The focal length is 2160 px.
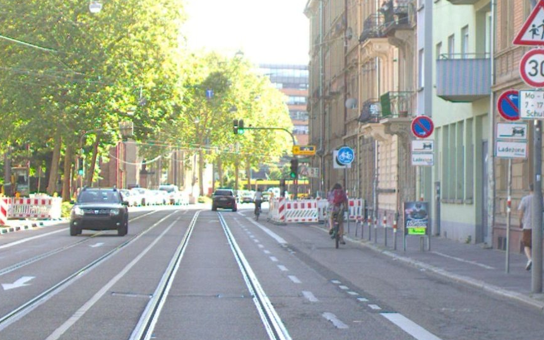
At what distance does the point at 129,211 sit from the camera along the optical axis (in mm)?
71278

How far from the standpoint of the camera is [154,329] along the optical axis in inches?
924

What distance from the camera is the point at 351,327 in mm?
24411

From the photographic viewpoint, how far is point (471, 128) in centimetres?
6665

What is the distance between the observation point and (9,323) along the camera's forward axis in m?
23.9

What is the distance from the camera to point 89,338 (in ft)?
70.9

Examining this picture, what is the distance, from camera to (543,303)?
100 feet

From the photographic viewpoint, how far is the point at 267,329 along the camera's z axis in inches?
932

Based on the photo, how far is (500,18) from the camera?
6050 cm
